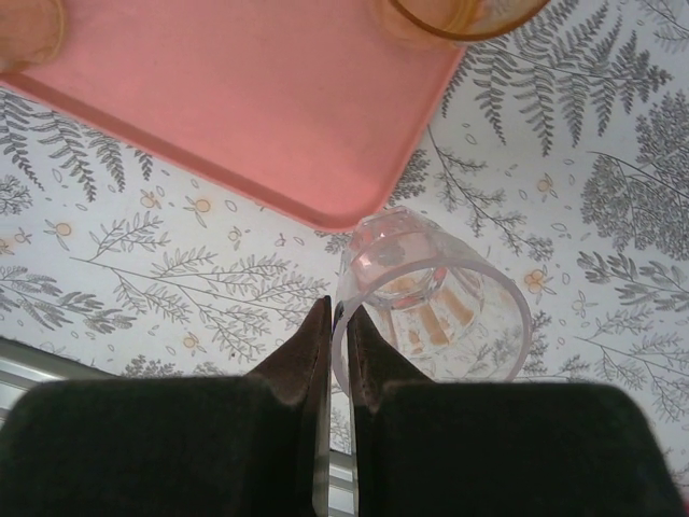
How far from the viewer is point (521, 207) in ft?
0.920

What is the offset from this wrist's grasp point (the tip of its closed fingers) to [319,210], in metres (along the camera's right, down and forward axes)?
(-0.016, -0.048, 0.120)

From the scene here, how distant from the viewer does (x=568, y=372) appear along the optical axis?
0.320 m

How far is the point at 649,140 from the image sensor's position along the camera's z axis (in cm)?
27.3

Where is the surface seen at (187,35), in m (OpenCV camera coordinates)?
(-0.089, -0.124, 0.235)

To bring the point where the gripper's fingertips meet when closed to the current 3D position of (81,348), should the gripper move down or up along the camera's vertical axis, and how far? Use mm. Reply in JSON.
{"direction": "down", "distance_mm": 44}

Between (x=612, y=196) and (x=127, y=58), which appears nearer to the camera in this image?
(x=127, y=58)

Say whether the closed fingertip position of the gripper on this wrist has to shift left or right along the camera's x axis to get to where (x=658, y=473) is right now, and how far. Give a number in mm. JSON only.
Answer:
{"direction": "right", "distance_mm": 24}

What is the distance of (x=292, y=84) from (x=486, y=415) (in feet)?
0.805

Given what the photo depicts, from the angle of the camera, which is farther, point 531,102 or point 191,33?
point 531,102

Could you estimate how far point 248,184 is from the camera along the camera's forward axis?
26.1 cm

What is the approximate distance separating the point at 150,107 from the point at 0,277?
0.150m

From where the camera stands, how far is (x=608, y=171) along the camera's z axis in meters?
0.277

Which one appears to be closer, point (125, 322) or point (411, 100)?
point (411, 100)

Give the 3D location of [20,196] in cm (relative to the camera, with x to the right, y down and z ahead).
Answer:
(-20.0, -3.7, 25.7)

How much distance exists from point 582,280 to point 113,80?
12.93 inches

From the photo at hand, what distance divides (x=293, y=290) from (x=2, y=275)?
18.7 centimetres

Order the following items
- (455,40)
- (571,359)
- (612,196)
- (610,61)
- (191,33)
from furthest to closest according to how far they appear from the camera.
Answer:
1. (571,359)
2. (612,196)
3. (610,61)
4. (191,33)
5. (455,40)

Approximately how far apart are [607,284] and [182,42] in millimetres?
319

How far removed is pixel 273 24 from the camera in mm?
237

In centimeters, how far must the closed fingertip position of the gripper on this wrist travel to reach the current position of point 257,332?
16.0

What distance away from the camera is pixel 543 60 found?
0.836ft

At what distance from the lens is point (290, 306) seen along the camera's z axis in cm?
28.9

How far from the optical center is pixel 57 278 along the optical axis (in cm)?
27.3

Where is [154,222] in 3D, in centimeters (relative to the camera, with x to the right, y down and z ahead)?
(-12.2, -2.2, 26.7)

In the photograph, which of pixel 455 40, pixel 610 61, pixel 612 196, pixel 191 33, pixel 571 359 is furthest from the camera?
pixel 571 359

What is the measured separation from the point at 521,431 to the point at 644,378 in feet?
1.232
